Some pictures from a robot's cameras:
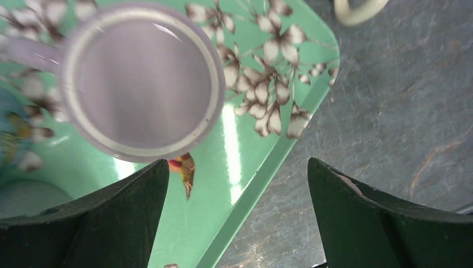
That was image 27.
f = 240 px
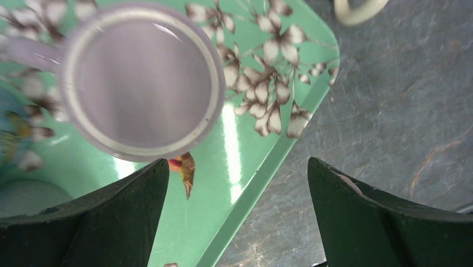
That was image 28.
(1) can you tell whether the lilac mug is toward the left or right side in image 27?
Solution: Left.
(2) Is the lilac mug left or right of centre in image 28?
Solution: Left.
